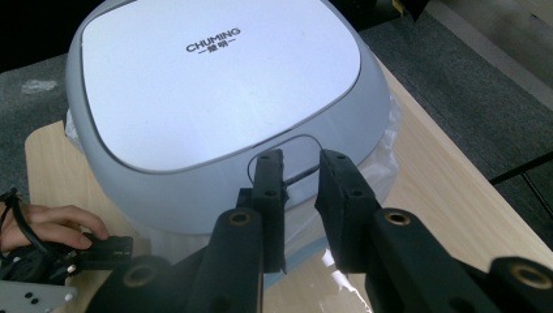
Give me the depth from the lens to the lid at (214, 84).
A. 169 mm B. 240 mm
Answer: A.
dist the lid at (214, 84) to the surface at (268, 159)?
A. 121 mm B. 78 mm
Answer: B.
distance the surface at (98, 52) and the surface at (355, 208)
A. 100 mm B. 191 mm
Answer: B.
